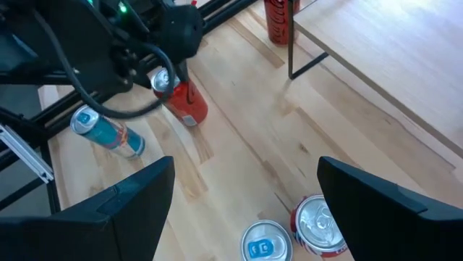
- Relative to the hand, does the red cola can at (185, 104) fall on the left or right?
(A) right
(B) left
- B
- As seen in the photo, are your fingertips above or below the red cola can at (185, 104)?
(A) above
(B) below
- B
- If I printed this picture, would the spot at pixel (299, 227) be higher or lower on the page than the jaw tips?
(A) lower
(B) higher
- A
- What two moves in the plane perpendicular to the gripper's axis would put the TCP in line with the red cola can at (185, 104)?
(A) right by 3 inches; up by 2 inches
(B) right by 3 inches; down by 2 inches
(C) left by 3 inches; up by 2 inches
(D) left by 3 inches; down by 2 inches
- D
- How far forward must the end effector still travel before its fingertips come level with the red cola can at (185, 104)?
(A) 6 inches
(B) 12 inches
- B
